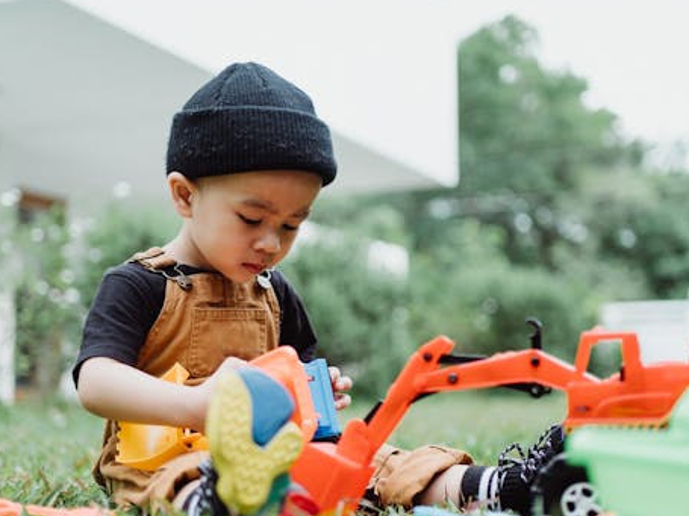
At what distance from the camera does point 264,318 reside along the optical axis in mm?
2375

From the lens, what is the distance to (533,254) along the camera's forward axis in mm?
25087

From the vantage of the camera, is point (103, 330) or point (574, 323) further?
point (574, 323)

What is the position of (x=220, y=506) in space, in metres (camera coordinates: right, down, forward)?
(-0.22, 0.44, 1.75)

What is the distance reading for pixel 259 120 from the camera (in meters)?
2.06

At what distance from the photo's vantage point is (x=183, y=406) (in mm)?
1840

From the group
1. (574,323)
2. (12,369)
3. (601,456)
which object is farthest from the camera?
(574,323)

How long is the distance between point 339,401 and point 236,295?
35 cm

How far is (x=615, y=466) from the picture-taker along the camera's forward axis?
1.34m

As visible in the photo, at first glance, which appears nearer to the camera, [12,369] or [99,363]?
[99,363]

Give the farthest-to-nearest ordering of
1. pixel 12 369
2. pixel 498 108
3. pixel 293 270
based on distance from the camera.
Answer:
pixel 498 108, pixel 293 270, pixel 12 369

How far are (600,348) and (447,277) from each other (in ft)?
9.69

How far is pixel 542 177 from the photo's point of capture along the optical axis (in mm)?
24833

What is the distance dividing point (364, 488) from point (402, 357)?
7.49 meters

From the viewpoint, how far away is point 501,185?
82.4ft

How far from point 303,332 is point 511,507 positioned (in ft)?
2.37

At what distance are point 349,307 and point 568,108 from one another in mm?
17718

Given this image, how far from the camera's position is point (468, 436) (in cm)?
415

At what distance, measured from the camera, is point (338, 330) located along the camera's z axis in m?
8.80

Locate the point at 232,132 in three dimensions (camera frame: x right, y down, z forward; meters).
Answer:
(-0.23, -0.26, 2.06)

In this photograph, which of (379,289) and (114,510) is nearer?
(114,510)

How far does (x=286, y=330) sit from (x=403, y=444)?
1.38 m

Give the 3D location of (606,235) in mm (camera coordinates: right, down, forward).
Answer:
(6567, -567, 24700)
